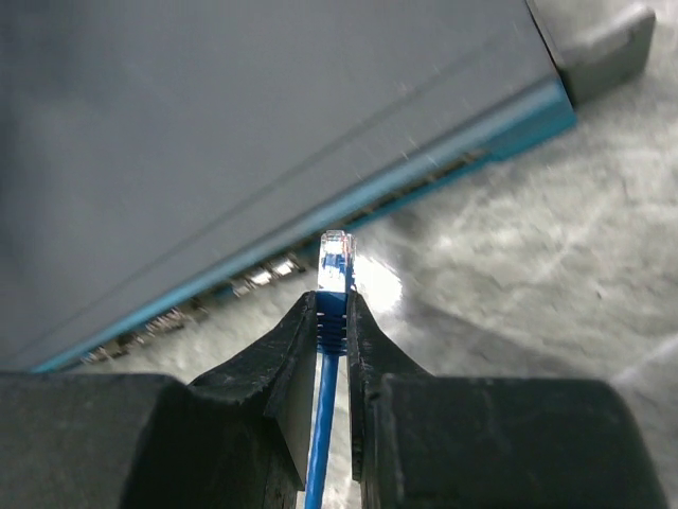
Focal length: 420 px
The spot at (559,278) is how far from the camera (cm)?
14.0 centimeters
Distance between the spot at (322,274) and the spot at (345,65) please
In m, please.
0.067 meters
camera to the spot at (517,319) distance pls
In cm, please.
14.9 centimeters
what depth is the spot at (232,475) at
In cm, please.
5.4 centimeters
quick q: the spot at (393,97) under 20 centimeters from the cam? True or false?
True
